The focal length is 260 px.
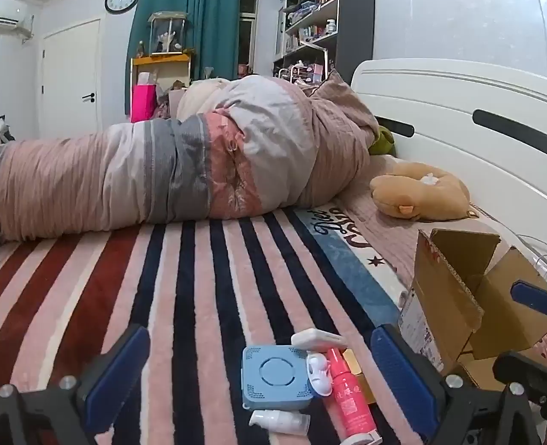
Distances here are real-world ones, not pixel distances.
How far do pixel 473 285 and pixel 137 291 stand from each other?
55.4 centimetres

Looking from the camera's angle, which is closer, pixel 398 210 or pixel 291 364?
pixel 291 364

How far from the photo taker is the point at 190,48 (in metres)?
2.206

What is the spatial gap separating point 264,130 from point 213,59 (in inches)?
96.49

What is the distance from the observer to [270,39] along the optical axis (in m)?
2.459

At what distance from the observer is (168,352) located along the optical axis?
0.288 meters

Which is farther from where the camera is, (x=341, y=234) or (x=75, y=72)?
(x=75, y=72)

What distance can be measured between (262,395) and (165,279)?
27.9 cm

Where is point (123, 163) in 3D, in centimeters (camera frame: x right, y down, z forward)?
(-31.6, -13.4, 48.7)

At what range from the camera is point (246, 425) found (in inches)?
8.45

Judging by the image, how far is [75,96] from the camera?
211.6 centimetres

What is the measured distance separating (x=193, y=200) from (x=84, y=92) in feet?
9.523

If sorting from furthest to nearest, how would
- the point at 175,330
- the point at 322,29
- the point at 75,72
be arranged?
the point at 75,72 → the point at 322,29 → the point at 175,330

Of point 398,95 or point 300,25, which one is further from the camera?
point 300,25

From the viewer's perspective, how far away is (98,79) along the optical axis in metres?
2.136

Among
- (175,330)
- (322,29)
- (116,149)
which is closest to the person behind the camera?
(175,330)

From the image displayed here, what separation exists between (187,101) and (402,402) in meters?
2.144

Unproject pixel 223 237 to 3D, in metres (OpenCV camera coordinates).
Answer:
(-0.112, 0.032, 0.578)

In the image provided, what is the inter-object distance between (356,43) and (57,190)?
1.656 m

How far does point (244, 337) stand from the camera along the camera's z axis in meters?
0.331

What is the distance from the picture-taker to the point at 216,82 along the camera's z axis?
6.316ft

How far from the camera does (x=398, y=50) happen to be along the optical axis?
110.3 centimetres

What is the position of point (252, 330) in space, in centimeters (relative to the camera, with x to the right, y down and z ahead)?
(-2.9, 15.0, 34.4)
